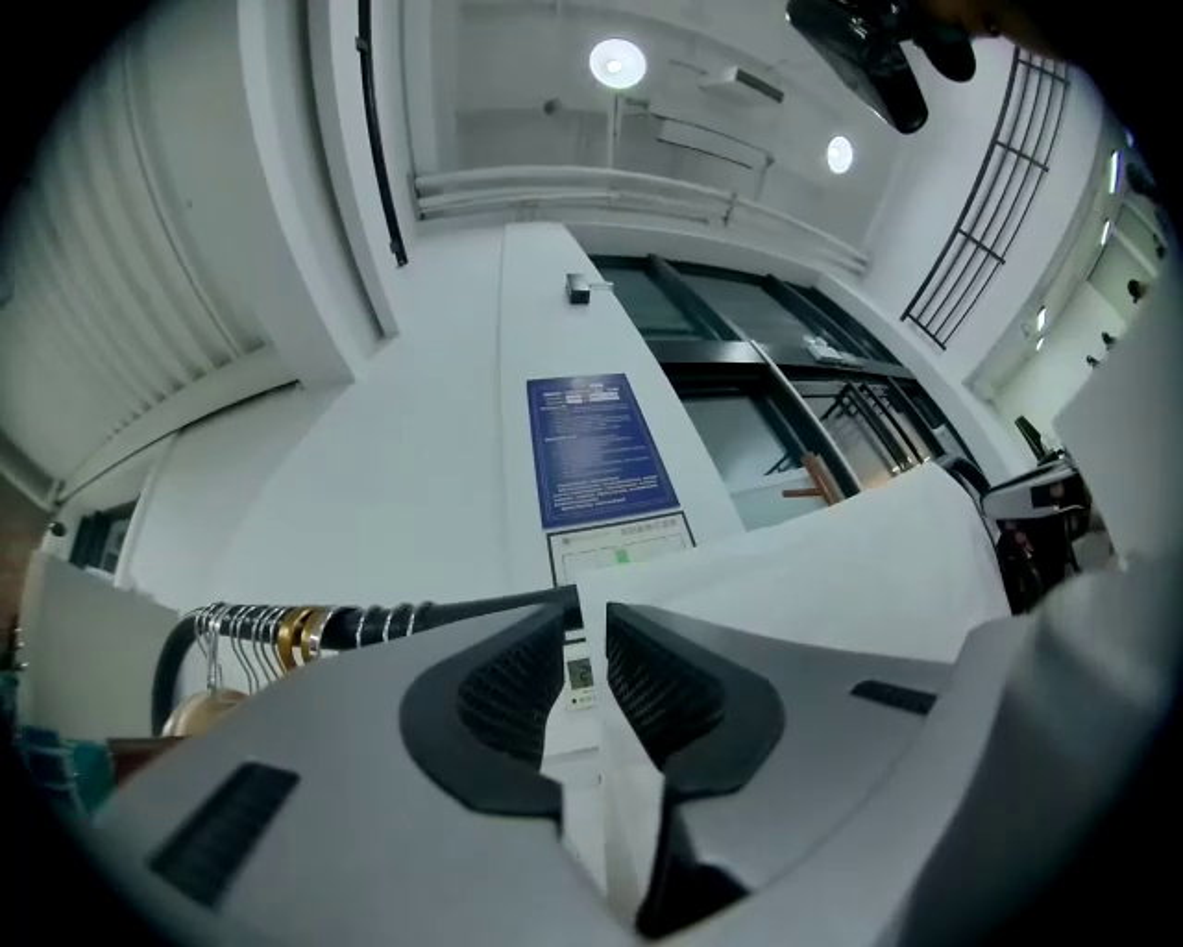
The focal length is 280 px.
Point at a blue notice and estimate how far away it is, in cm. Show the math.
Position in the image: (597, 465)
Edge pixels: (535, 455), (651, 440)
Size in the image = sqrt((651 - 535)^2 + (455 - 440)^2) = 117 px
Physical size: about 28.5 cm
Distance = focal length * physical size / size in the image = 280 * 28.5 / 117 = 68.2 cm
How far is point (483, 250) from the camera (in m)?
1.526
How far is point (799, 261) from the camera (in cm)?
271.5
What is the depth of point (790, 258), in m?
2.693
